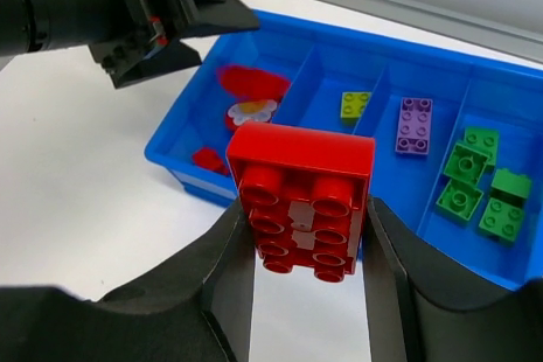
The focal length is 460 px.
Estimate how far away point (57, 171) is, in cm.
53.4
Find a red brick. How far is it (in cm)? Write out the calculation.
Position in the image: (304, 188)
Edges: (238, 193), (365, 212)
Size in pixels = sqrt((365 - 238)^2 + (212 - 193)^2) = 128 px
True size: about 3.1 cm
Depth = focal length * true size / size in pixels = 460 * 3.1 / 128 = 11.1 cm
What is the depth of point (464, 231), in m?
0.416
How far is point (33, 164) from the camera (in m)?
0.545
